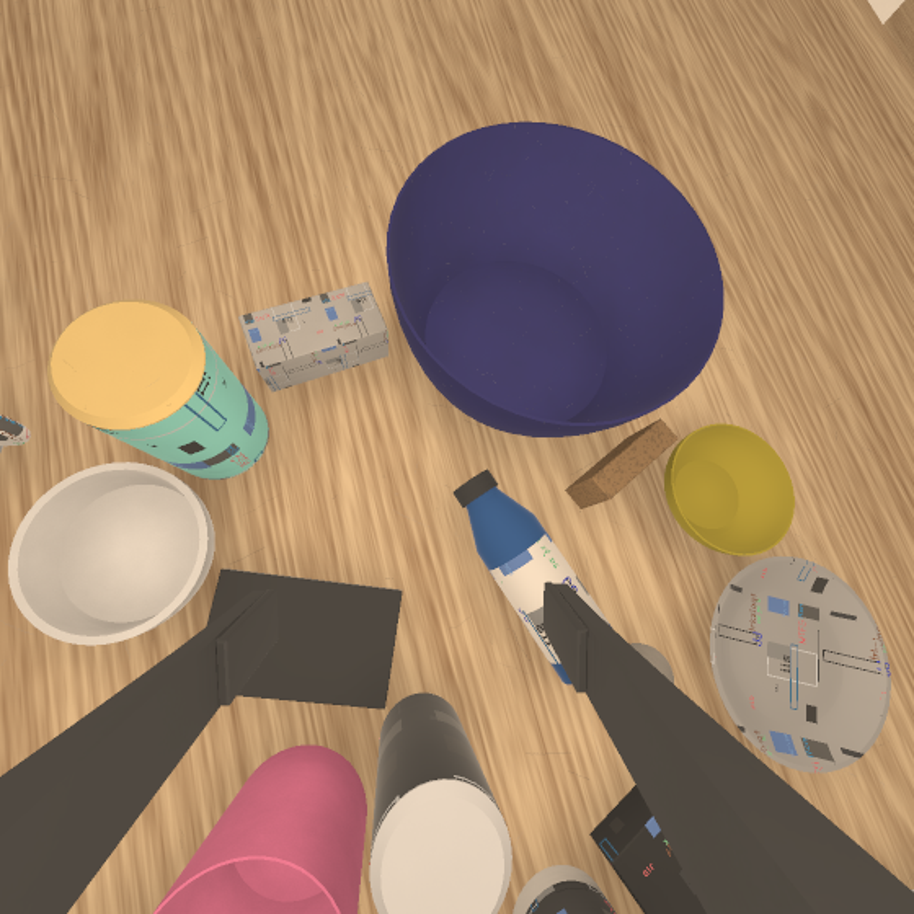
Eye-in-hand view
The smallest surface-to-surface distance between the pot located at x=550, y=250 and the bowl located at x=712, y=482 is 5.1 cm.
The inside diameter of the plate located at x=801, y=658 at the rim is 13.8 cm.
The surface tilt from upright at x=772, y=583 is 66°.
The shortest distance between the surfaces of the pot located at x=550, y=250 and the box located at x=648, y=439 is 2.0 cm.
